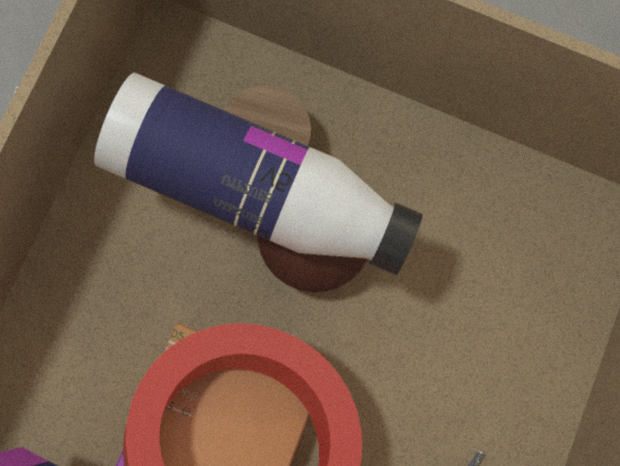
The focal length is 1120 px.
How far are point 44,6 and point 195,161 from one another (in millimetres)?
179

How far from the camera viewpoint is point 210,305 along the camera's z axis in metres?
0.564

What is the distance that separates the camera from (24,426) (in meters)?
0.543

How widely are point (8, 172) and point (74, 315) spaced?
106 mm

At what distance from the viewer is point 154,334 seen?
1.833ft

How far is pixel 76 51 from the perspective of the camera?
0.502 m

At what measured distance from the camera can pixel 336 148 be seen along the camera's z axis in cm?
58.9

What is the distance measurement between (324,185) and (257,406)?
0.117m

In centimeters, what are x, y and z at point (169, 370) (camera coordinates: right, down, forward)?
(-6.2, 6.1, 49.4)

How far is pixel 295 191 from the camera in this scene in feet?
1.563

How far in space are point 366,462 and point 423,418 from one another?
3.6 cm

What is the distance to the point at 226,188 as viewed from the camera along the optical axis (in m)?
0.478

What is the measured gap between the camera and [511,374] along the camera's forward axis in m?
0.568

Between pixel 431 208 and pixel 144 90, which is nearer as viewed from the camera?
pixel 144 90

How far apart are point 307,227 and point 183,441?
12.2 centimetres

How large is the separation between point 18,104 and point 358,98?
202mm

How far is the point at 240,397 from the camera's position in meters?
0.527

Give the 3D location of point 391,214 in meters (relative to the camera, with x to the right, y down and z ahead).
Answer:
(0.035, -0.008, 0.490)

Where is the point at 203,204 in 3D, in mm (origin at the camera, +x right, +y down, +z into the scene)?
(-46, -13, 487)
